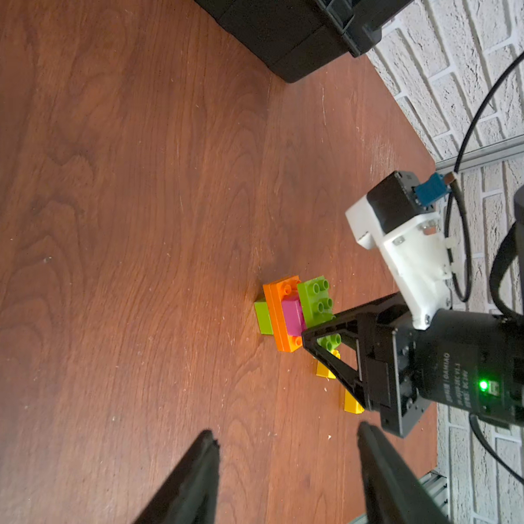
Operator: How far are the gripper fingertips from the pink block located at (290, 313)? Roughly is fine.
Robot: I'd put it at 0.18 m.
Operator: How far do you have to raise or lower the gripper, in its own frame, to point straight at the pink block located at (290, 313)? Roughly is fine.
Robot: You'd move 0.07 m down.
